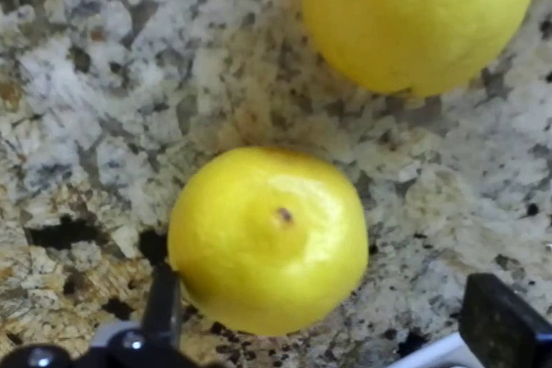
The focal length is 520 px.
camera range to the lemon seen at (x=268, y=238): 5.9 inches
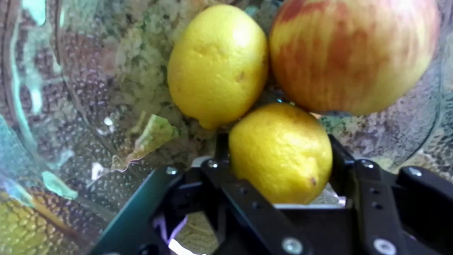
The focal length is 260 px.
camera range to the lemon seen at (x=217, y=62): 5.1 inches
